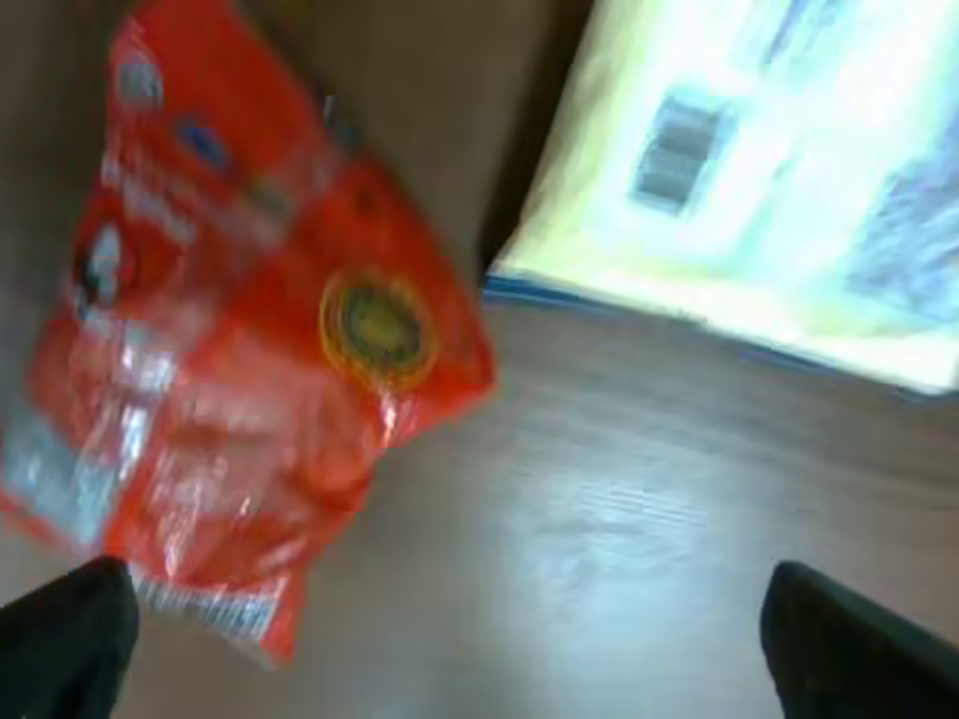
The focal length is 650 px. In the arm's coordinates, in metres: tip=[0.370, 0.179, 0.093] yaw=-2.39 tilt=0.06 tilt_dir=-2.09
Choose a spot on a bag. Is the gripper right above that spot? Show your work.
Bag: at (262, 346)
Going straight down, the gripper lands at: (430, 379)
Offset right in the image ≈ -0.039 m
Offset up in the image ≈ 0.011 m
Image right, in the arm's axes = (cos(yaw), sin(yaw)) = (cos(-2.39), sin(-2.39)) = (-0.731, -0.683)
Image up, in the arm's axes = (-sin(yaw), cos(yaw)) = (0.683, -0.731)
Move = offset right · image right + offset up · image up = -0.039 · (-0.731, -0.683) + 0.011 · (0.683, -0.731) = (0.036, 0.019) m
Target = tip + move = (0.370, 0.179) + (0.036, 0.019) = (0.406, 0.198) m
Distance to move = √(0.036² + 0.019²) = 0.041 m
Lined up (within 0.02 m)? 0.041 ≥ 0.02, so no
